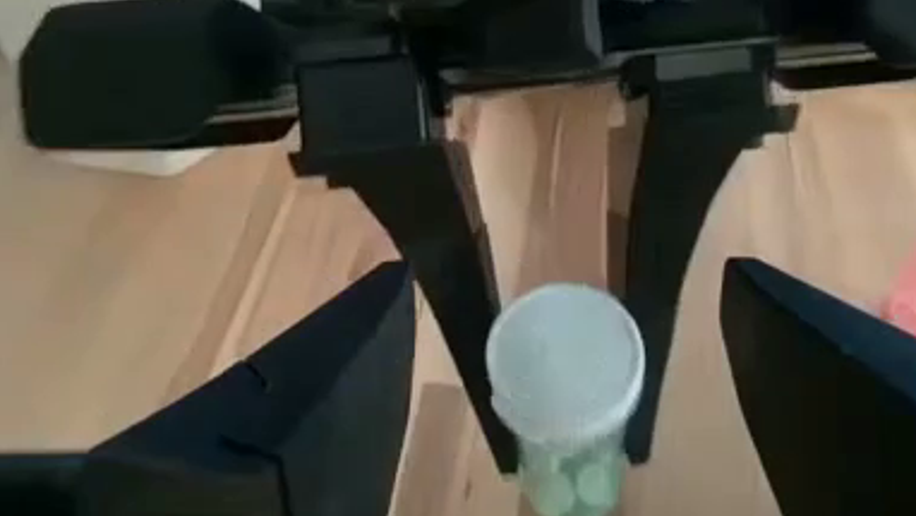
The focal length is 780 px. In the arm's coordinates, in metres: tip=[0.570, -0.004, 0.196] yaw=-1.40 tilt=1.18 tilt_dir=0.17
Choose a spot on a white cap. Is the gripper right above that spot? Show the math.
White cap: pixel (564, 344)
Going straight down, the gripper lands at: (574, 374)
Gap right in the picture ≈ -0.001 m
Gap up in the picture ≈ 0.005 m
Picture right, in the arm's axes = (cos(yaw), sin(yaw)) = (cos(-1.40), sin(-1.40)) = (0.170, -0.985)
Picture up, in the arm's axes = (-sin(yaw), cos(yaw)) = (0.985, 0.170)
Move = gap right × picture right + gap up × picture up = -0.001 × (0.170, -0.985) + 0.005 × (0.985, 0.170) = (0.005, 0.002) m
Target = tip + move = (0.570, -0.004) + (0.005, 0.002) = (0.575, -0.002) m
Length of the move = √(0.005² + 0.002²) = 0.005 m
Lined up (within 0.02 m)? 0.005 < 0.02, so yes
